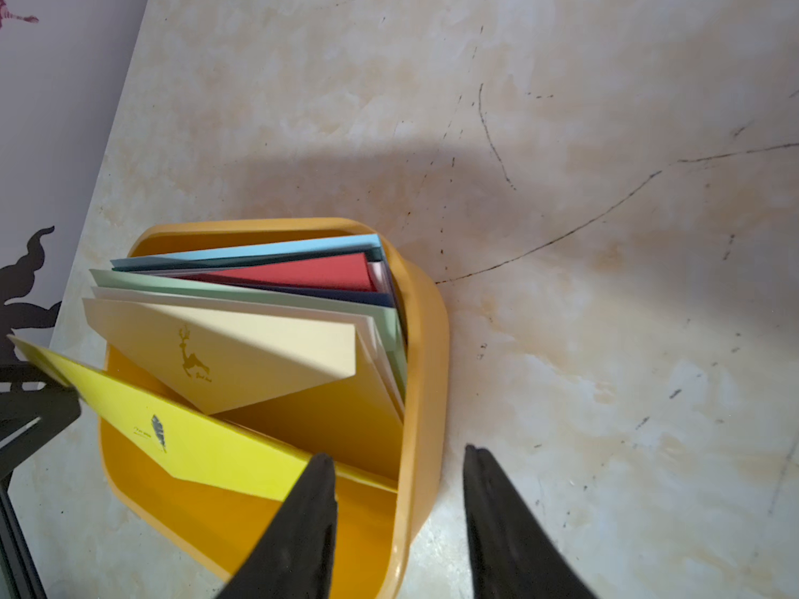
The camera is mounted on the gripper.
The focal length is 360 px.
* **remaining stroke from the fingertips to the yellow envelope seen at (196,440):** 1.9 in
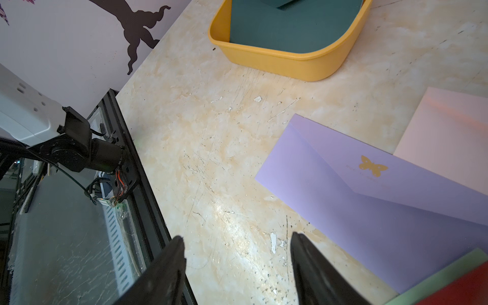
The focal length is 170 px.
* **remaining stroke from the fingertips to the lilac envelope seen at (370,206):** 3.1 in
